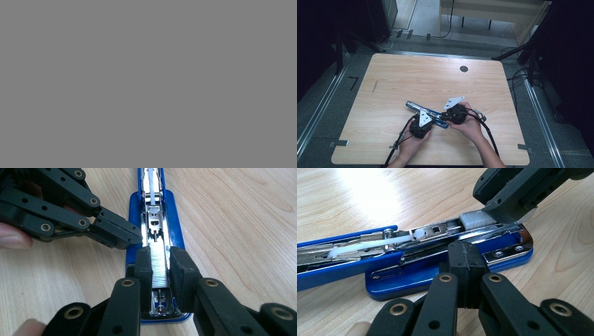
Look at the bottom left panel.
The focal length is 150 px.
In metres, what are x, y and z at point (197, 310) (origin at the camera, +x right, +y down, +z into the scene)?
(0.023, 0.027, 0.070)

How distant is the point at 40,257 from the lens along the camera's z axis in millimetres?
156

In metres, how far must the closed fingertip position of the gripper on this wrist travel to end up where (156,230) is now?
0.022

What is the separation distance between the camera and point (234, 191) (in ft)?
0.577

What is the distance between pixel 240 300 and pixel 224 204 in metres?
0.102

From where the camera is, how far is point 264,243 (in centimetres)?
15.3

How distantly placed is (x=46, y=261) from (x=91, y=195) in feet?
0.301

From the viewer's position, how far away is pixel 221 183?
181mm

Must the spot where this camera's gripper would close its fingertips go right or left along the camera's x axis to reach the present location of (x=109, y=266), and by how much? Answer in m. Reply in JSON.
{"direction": "left", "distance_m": 0.047}

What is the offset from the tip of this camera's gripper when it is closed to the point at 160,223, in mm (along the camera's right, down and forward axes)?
(1, -30, 11)

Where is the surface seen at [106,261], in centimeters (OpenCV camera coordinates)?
(-4.2, 1.0, 15.2)

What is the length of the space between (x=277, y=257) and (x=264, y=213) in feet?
0.169

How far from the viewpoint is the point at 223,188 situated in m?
0.179

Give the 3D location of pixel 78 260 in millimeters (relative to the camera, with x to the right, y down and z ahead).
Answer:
(-70, 9, 153)

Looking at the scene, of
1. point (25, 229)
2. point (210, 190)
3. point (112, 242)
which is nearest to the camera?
point (25, 229)

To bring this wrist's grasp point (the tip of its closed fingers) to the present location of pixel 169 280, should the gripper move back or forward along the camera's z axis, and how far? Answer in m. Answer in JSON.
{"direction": "back", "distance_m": 0.018}

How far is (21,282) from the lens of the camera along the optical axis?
0.485ft

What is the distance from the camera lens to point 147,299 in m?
0.074

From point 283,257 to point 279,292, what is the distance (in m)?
0.036

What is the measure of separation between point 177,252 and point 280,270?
12.2cm

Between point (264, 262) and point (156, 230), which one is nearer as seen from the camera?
point (156, 230)

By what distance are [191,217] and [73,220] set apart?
0.118 meters

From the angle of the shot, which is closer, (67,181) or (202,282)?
(202,282)

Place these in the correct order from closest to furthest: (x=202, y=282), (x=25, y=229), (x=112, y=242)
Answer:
(x=202, y=282) → (x=25, y=229) → (x=112, y=242)

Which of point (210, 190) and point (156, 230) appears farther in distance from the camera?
point (210, 190)

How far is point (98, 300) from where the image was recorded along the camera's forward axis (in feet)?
0.455

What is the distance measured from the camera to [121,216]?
0.557 feet
